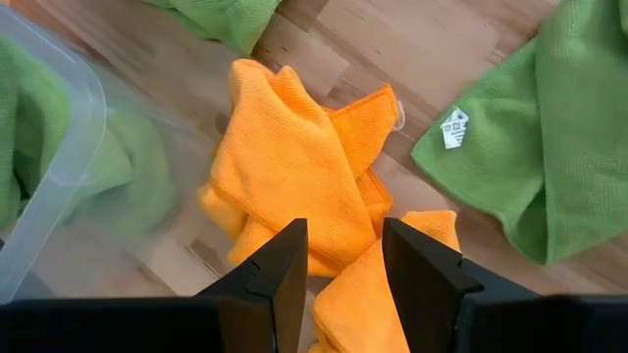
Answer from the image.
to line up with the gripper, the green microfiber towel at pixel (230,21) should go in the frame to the right.
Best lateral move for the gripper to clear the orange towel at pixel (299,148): right.
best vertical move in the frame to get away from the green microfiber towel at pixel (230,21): down
